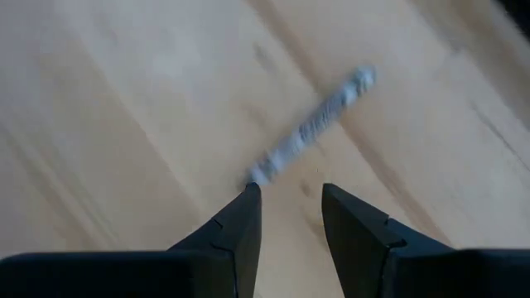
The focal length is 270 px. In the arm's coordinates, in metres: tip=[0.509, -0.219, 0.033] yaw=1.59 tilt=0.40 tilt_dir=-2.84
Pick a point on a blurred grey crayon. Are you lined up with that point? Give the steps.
Blurred grey crayon: at (313, 135)
Where the gripper would land: (297, 186)
Offset right in the image ≈ 0.008 m
Offset up in the image ≈ 0.027 m
Image right, in the arm's axes = (cos(yaw), sin(yaw)) = (cos(1.59), sin(1.59)) = (-0.019, 1.000)
Image up, in the arm's axes = (-sin(yaw), cos(yaw)) = (-1.000, -0.019)
Move = offset right × image right + offset up × image up = 0.008 × (-0.019, 1.000) + 0.027 × (-1.000, -0.019) = (-0.027, 0.007) m
Target = tip + move = (0.509, -0.219) + (-0.027, 0.007) = (0.482, -0.212) m
Length of the move = √((-0.027)² + 0.007²) = 0.028 m
Lined up (within 0.02 m)? 0.028 ≥ 0.02, so no
